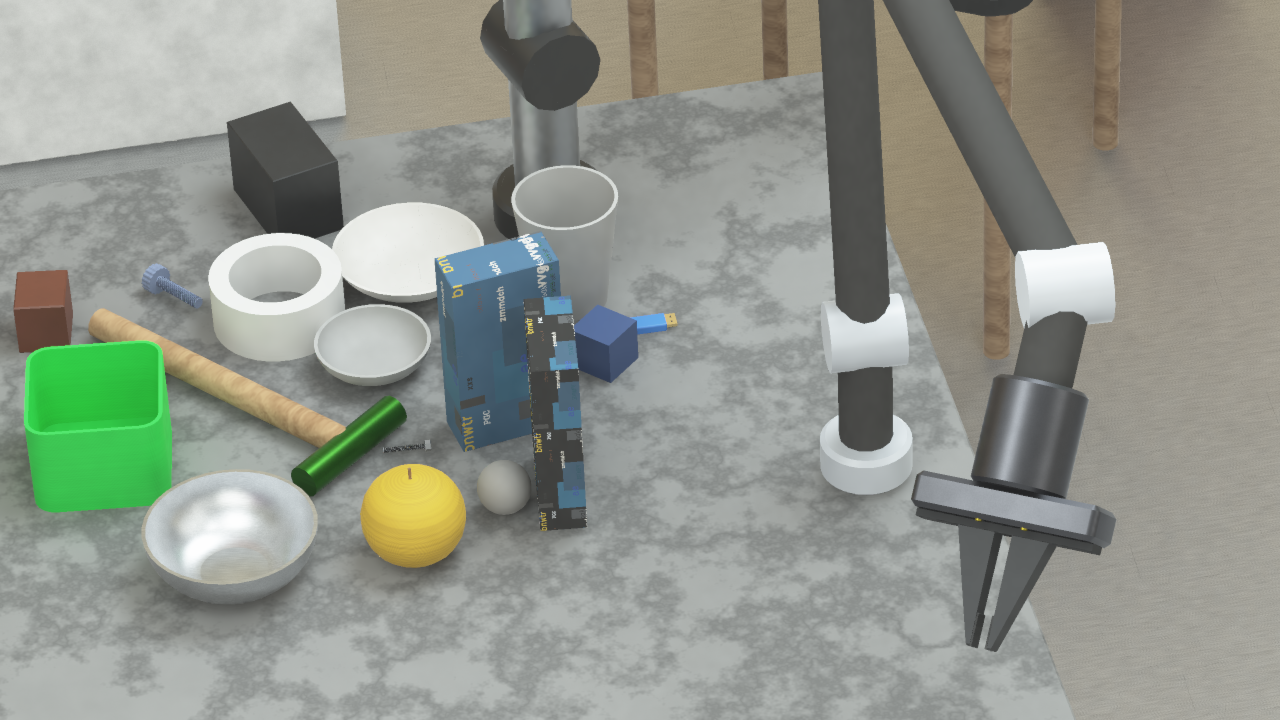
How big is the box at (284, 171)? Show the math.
Physical size ≈ 11.4 cm
Opposite edges: (264, 110), (305, 235)
Apparent size = sqrt((305 - 264)^2 + (235 - 110)^2) = 132 px
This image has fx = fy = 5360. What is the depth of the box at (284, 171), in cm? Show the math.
Distance = focal length * physical size / apparent size = 5360 * 11.4 / 132 = 462.9 cm
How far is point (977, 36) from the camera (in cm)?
597.6
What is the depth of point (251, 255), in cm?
438.9
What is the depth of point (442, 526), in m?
4.102
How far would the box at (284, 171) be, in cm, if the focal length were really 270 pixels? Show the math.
Distance = focal length * physical size / apparent size = 270 * 11.4 / 132 = 23.3 cm
